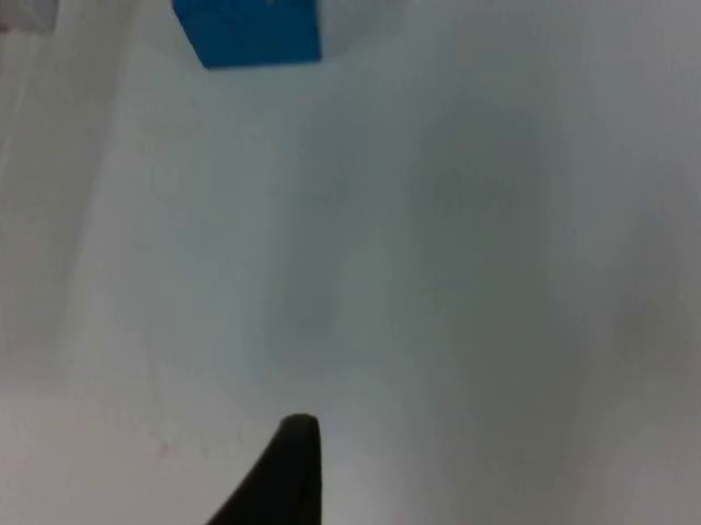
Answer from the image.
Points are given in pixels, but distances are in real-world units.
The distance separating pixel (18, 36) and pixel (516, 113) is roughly 0.213m.
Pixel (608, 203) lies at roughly 0.271m from the camera.
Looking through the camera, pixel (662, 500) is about 0.251m away.
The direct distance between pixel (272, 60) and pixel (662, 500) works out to 0.230m.
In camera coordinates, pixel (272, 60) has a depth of 0.277m.
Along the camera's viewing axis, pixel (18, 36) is 0.287m out.
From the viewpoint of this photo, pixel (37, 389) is 0.262m away.
